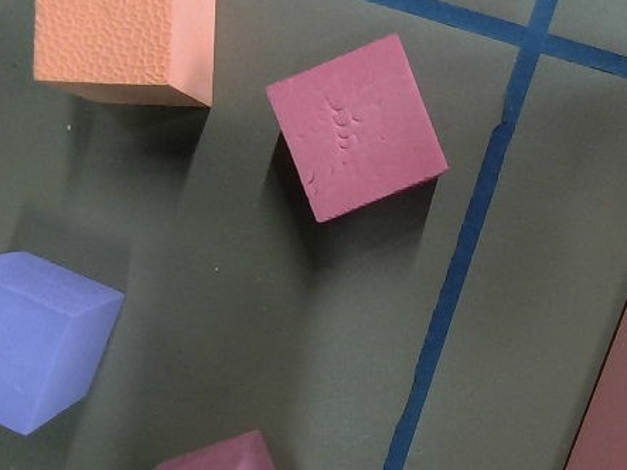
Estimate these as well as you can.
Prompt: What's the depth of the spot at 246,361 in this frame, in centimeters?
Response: Around 34.3 centimeters.

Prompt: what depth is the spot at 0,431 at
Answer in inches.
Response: Its depth is about 14.3 inches.

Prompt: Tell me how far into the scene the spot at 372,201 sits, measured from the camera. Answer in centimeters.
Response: It's 27.5 centimeters away.

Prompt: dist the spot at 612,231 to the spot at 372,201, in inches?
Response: 5.1 inches

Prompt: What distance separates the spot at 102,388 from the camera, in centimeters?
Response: That's 35.4 centimeters.

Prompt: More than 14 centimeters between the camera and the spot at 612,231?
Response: Yep.

